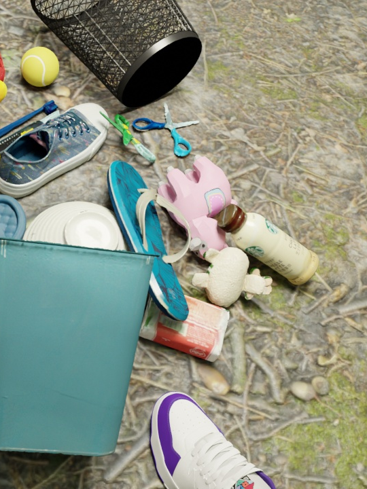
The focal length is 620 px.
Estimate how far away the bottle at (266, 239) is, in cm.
92.0
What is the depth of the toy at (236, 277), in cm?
90.1
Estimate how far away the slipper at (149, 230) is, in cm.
87.9
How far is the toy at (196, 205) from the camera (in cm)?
96.1
